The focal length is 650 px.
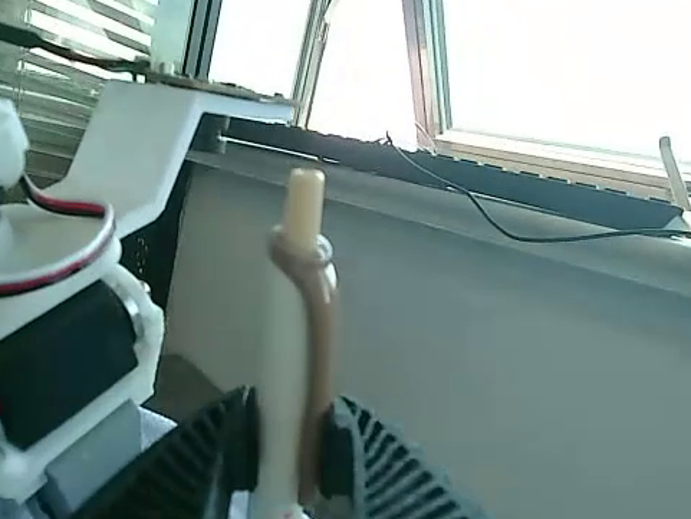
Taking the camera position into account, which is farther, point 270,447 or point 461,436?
point 461,436

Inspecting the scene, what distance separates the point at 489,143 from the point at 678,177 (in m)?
0.26

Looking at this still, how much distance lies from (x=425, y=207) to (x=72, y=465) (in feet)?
1.31

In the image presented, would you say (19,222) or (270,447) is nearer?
(270,447)

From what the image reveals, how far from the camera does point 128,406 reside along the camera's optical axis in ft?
0.49

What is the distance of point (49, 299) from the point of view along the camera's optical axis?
0.13m

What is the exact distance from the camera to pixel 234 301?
711mm

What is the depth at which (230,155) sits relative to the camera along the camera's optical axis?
67.0 centimetres

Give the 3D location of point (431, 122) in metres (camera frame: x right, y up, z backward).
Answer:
(0.134, 0.213, -1.022)

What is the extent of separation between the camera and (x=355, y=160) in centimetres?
55.1

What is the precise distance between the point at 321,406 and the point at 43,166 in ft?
2.11

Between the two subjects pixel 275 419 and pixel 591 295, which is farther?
pixel 591 295

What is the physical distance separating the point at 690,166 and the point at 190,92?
29.90 inches

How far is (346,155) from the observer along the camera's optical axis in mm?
556

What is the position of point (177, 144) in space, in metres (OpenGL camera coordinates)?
(-0.042, 0.029, -0.161)

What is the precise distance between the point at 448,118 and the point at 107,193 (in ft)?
2.91

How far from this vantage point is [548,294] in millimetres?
476

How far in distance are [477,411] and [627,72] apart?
0.50m

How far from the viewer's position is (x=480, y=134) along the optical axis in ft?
3.16

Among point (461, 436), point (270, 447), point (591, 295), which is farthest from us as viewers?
point (461, 436)

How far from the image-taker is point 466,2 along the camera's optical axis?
0.93m

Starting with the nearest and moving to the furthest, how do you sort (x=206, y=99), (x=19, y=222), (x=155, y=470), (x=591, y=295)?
(x=155, y=470) < (x=19, y=222) < (x=206, y=99) < (x=591, y=295)

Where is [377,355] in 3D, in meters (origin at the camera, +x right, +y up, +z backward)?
(0.028, -0.087, -0.581)
